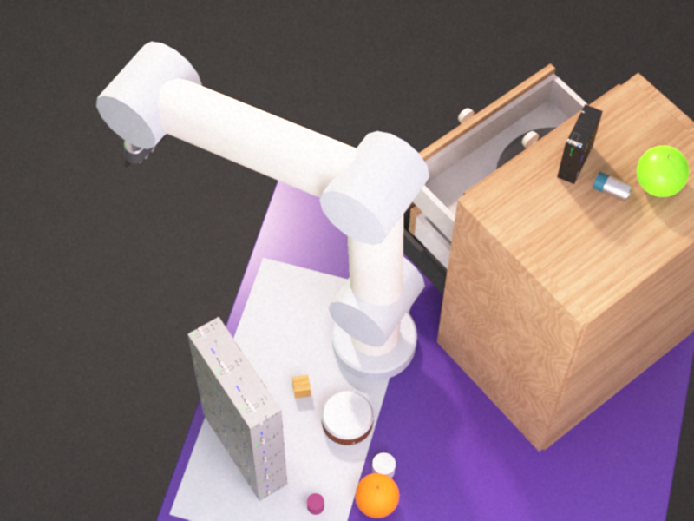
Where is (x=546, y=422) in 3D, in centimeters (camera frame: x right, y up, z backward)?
(31.0, -25.2, -218.0)

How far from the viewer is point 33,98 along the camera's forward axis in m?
3.445

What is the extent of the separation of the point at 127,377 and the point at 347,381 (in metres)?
0.884

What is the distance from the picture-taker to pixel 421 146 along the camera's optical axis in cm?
338.4

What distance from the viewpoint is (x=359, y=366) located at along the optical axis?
7.570 feet

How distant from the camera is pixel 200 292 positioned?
3.179 meters

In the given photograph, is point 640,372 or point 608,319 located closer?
point 608,319

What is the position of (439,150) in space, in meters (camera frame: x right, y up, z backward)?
(0.143, 0.170, -2.160)

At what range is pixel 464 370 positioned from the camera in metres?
2.341

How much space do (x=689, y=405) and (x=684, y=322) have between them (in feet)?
2.690

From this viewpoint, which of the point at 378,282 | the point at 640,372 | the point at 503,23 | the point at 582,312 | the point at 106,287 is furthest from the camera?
the point at 503,23

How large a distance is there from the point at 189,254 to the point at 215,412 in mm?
1093

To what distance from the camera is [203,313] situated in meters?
3.153

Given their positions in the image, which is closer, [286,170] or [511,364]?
[286,170]

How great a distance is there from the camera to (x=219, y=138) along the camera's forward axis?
6.579 ft

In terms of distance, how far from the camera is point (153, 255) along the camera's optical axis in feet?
10.583

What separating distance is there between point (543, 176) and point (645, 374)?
1.680 ft
